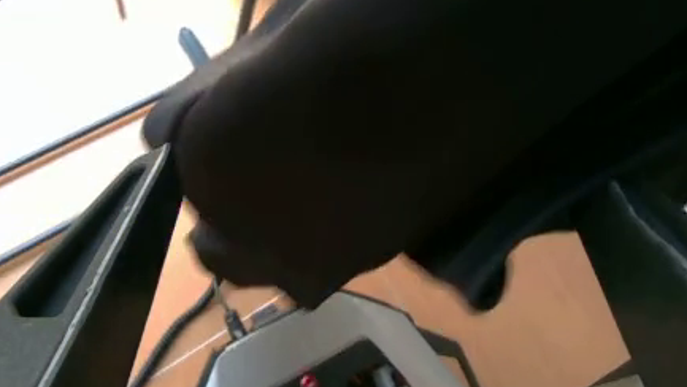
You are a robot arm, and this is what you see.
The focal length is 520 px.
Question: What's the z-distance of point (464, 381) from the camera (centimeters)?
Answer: ~107.1cm

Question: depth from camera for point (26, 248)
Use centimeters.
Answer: ~109.0cm

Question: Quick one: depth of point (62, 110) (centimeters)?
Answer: ~116.0cm

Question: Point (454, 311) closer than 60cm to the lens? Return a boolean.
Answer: false

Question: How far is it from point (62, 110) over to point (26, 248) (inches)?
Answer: ~12.4in

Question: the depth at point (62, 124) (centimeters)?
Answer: ~115.5cm

